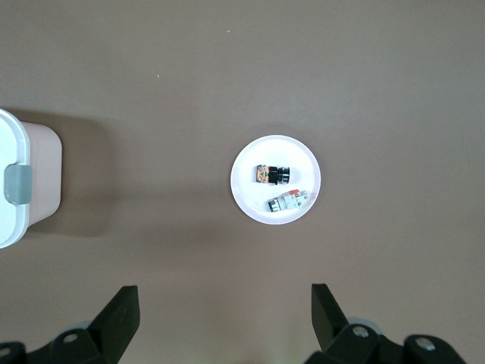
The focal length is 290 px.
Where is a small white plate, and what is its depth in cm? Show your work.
Location: (278, 151)
Endpoints: (230, 179), (320, 179)
Apparent span = 320 - 230 = 90 px
Physical span ≈ 18.6 cm
Distance from the camera = focal length × physical span / apparent span = 290 × 18.6 / 90 = 59.9 cm
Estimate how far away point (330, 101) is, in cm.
59.9
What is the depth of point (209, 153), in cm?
61.6
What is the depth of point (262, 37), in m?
0.584
